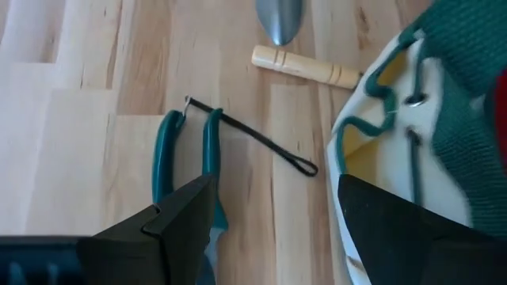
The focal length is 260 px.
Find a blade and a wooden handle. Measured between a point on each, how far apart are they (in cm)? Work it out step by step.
Blade: pixel (279, 12), depth ≈ 24.3 cm
Wooden handle: pixel (302, 66), depth ≈ 22.2 cm
Gap across the image ≈ 6.2 cm
Depth gap = 24.3 - 22.2 = 2.1 cm
Distance = sqrt(gap across the image^2 + depth gap^2) = sqrt(6.2^2 + 2.1^2) = 6.5 cm
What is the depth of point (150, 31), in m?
0.228
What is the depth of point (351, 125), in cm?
11.9
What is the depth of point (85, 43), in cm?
21.8
